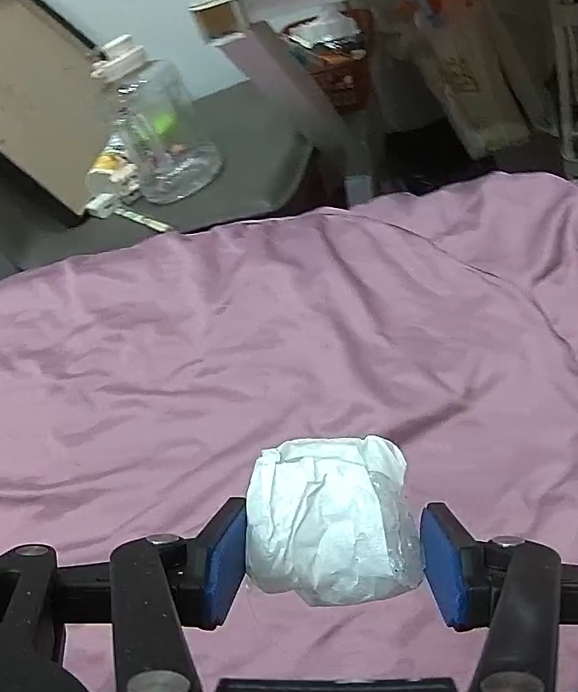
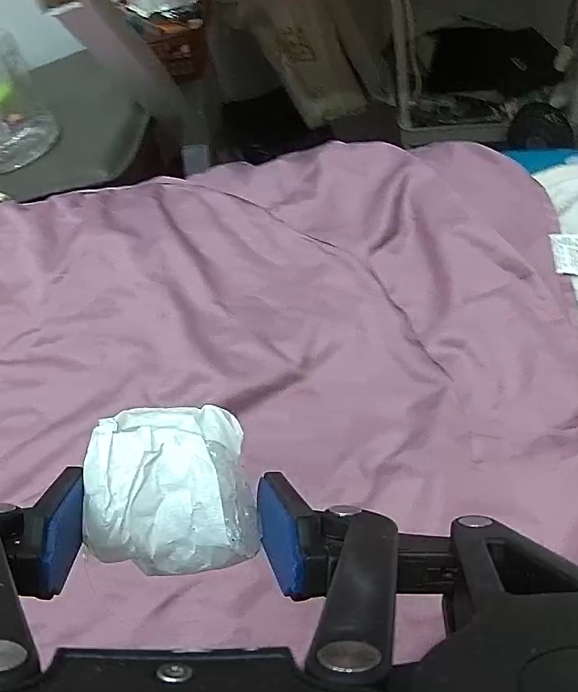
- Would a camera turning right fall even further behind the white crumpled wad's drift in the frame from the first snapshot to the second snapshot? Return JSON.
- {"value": "yes"}
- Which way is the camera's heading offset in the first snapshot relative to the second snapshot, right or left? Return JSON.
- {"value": "left"}
